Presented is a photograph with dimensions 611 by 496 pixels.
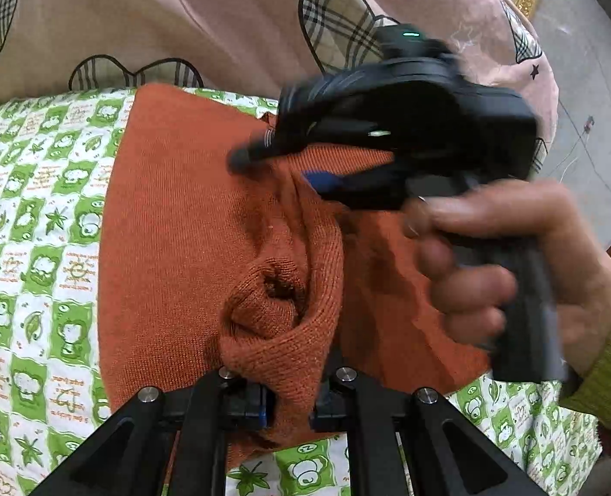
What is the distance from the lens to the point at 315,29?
10.42 inches

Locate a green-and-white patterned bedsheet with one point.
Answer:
[21, 231]

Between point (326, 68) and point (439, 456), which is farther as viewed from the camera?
point (326, 68)

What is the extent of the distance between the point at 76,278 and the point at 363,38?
0.42 meters

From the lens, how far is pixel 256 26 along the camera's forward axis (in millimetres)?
245

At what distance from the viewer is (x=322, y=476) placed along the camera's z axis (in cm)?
12.2

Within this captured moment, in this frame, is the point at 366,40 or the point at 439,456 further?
the point at 366,40

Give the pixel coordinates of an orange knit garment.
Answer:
(173, 222)

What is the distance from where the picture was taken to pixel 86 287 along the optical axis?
0.14m

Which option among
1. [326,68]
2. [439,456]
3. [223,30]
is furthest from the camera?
[326,68]

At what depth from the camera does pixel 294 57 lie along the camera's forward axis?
29.6 cm

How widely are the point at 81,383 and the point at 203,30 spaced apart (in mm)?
367

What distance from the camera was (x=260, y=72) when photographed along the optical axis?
11.85 inches

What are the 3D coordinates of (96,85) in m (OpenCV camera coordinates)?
(-0.279, -0.227, 0.229)

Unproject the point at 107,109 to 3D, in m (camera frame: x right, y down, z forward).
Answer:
(-0.239, -0.174, 0.228)

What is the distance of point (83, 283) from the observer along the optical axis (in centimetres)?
13.6

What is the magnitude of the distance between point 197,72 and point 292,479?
42.3cm

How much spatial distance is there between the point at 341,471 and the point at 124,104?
1.382 feet

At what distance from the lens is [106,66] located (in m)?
0.22
